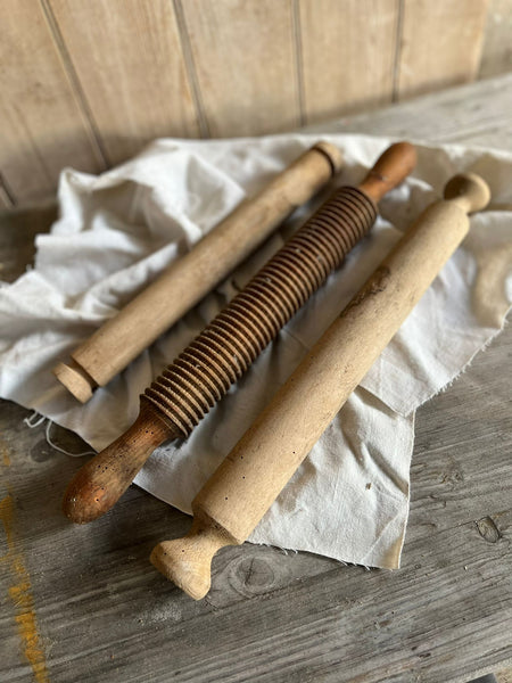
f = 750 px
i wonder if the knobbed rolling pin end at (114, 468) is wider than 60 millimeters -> no
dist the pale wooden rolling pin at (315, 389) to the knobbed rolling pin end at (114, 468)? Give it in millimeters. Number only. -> 142
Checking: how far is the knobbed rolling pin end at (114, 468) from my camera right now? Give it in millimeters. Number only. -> 483
